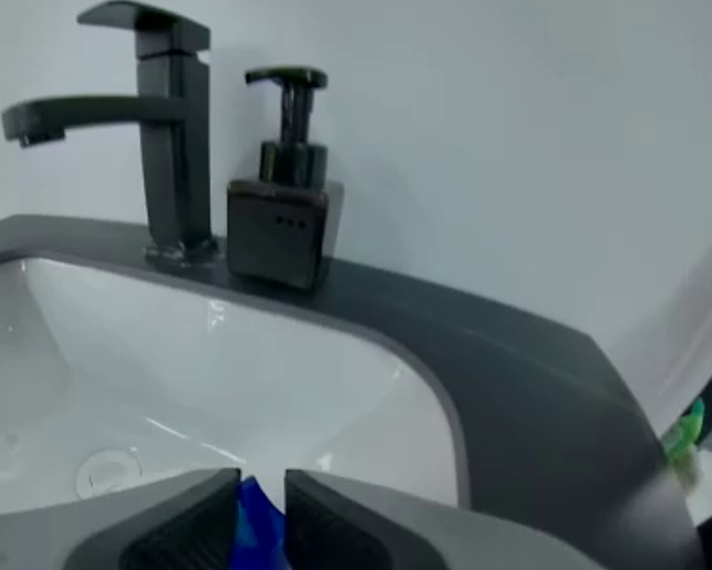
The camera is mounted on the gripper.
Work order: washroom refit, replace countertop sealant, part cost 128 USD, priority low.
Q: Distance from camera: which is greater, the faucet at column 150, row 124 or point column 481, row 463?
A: the faucet at column 150, row 124
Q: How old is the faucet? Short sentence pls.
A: I can't tell the faucet's age from a photo.
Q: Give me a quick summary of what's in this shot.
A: A gripper is over a white sink set in a dark countertop, with a black faucet and a black pump dispenser along the back edge.
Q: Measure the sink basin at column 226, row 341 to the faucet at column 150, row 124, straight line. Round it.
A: 16cm
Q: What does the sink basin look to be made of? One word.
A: Ceramic
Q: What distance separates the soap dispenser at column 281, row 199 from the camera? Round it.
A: 17cm
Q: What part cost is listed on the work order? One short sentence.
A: The listed part cost is 128 USD.
